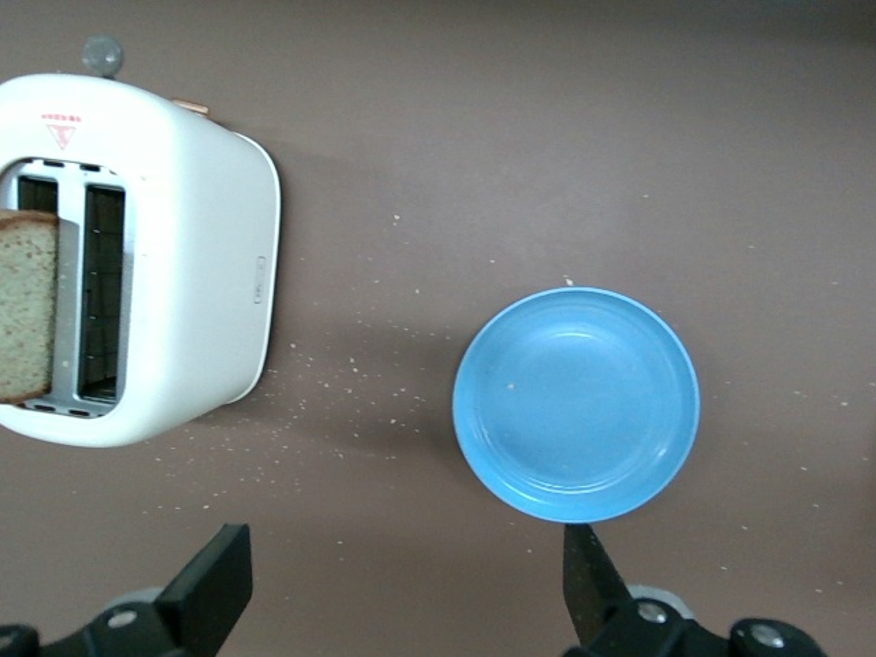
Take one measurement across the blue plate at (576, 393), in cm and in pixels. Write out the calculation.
True size ≈ 19.9 cm
Edge pixels: (453, 405), (698, 405)
Size in pixels = 698 − 453 = 245 px
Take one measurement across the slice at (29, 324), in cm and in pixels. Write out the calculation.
True size ≈ 10.9 cm
Edge pixels: (29, 211), (29, 397)
Size in pixels = 397 − 211 = 186 px
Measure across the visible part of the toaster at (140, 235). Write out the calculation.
True size ≈ 20.8 cm
Edge pixels: (140, 89), (140, 440)
Size in pixels = 440 − 89 = 351 px
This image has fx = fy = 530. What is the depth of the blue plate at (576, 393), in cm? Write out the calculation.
Distance = focal length × true size / size in pixels = 530 × 19.9 / 245 = 43.0 cm
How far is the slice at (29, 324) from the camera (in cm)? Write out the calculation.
Distance = focal length × true size / size in pixels = 530 × 10.9 / 186 = 31.1 cm
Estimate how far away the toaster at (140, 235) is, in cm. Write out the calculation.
Distance = focal length × true size / size in pixels = 530 × 20.8 / 351 = 31.4 cm
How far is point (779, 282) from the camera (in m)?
0.435
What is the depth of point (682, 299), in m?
0.443
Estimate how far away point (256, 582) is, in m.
0.505
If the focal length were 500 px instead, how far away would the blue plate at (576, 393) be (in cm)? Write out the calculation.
Distance = focal length × true size / size in pixels = 500 × 19.9 / 245 = 40.6 cm
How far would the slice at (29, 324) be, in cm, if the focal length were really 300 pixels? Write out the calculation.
Distance = focal length × true size / size in pixels = 300 × 10.9 / 186 = 17.6 cm
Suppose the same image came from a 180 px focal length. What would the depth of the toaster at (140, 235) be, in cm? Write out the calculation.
Distance = focal length × true size / size in pixels = 180 × 20.8 / 351 = 10.7 cm
